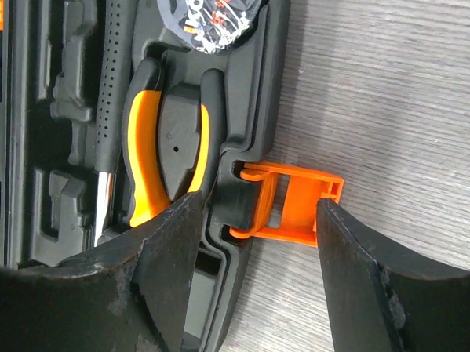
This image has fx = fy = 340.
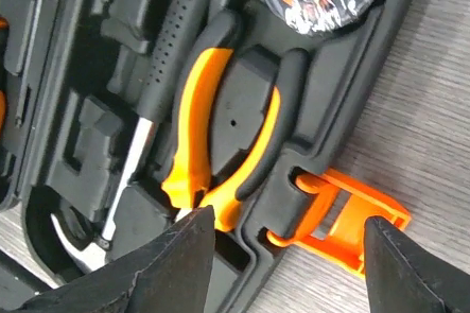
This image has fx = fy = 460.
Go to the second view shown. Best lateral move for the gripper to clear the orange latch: left.
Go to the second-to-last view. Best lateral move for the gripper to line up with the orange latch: right.
